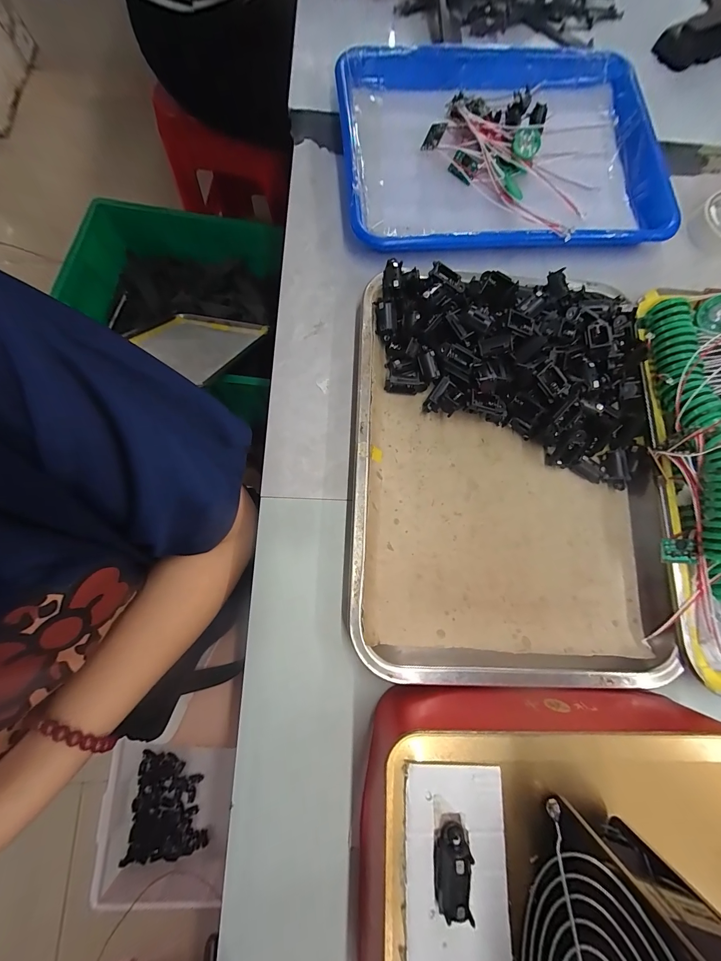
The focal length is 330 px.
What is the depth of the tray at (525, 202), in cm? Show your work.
Edges: (344, 151), (659, 142)
True span ≈ 32.9 cm
Span in pixels = √((659 - 344)² + (151 - 142)²) = 315 px
Depth = focal length · true span / span in pixels = 330 · 32.9 / 315 = 34.5 cm
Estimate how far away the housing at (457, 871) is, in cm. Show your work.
Edges: (452, 815), (452, 924)
True span ≈ 5.7 cm
Span in pixels = 924 - 815 = 109 px
Depth = focal length · true span / span in pixels = 330 · 5.7 / 109 = 17.3 cm
